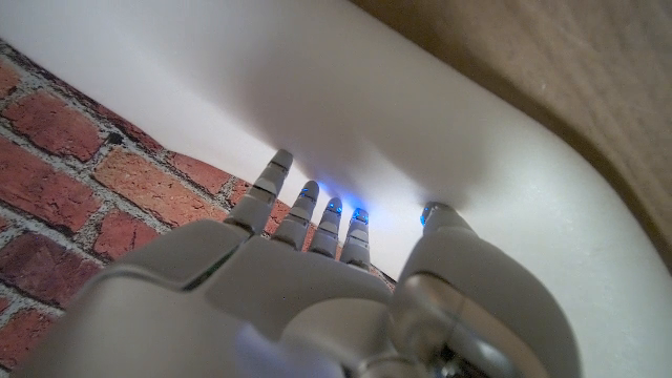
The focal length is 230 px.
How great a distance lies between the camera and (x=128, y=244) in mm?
323

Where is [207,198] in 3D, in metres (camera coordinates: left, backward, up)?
(0.209, -0.366, -0.002)

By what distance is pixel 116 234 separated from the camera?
1.047 feet

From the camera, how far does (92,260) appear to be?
30.7cm

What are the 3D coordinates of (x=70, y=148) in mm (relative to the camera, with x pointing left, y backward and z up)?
(356, -308, 60)

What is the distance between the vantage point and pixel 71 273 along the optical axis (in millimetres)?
298

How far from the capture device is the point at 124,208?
32.6 cm

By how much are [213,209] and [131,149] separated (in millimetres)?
132

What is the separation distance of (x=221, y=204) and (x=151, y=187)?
0.305 feet

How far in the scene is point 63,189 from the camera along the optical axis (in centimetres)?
30.3

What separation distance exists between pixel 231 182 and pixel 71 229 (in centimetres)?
19.6

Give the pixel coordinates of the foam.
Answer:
[368,117]

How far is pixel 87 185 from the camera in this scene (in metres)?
0.312

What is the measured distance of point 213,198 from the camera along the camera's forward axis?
37.0cm
